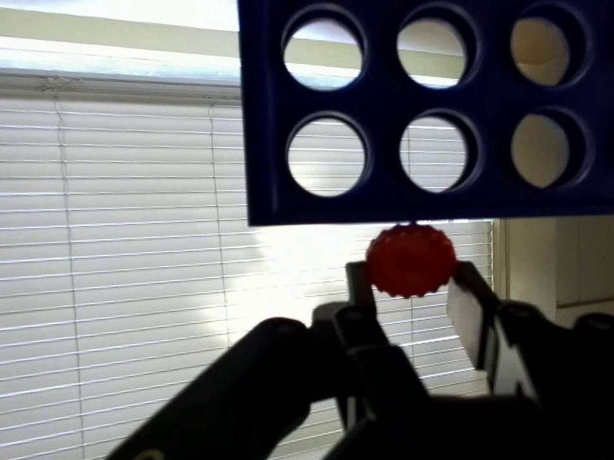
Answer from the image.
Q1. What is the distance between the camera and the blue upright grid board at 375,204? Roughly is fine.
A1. about 140 mm

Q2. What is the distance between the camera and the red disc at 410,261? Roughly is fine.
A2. about 154 mm

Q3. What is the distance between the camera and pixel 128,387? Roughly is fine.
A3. about 671 mm

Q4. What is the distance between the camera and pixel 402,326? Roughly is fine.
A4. about 806 mm

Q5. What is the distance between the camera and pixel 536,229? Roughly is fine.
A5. about 832 mm

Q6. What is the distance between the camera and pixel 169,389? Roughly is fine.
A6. about 689 mm

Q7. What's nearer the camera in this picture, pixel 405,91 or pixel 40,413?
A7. pixel 405,91

